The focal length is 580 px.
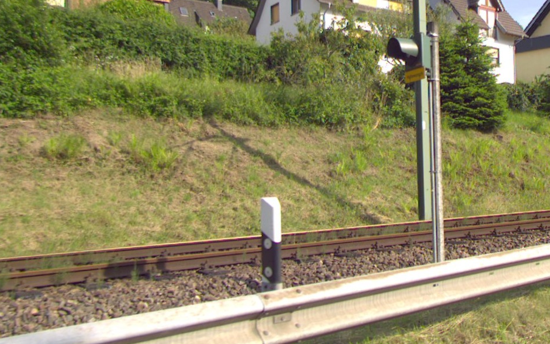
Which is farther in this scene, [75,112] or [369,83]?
[369,83]

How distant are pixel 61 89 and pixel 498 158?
1456 centimetres

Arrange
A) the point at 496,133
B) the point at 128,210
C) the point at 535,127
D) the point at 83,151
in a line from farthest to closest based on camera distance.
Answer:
the point at 535,127 → the point at 496,133 → the point at 83,151 → the point at 128,210

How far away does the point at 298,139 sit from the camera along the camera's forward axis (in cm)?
1768

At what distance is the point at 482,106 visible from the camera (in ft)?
72.8

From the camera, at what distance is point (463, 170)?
19.0 meters

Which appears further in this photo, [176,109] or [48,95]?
[176,109]

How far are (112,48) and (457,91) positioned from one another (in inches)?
495

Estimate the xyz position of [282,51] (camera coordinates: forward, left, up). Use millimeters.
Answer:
(19824, -270, 3950)

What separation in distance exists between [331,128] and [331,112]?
52 cm

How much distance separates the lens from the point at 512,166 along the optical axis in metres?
19.9

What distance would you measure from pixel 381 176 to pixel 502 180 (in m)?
5.11

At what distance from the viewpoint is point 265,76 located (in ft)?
63.5

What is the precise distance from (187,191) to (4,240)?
160 inches

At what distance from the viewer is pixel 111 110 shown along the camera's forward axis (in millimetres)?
15753

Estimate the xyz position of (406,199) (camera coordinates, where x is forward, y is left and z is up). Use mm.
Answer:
(16050, -3718, -748)

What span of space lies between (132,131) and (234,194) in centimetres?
331

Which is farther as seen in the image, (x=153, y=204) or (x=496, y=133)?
(x=496, y=133)

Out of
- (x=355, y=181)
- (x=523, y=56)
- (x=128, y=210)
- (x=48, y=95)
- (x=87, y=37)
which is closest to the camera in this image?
(x=128, y=210)

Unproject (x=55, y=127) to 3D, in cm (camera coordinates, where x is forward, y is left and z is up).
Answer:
(1460, 519, 103)

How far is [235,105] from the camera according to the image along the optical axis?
1780 cm

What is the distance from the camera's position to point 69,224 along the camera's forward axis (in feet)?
38.4

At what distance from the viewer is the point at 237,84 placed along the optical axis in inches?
752
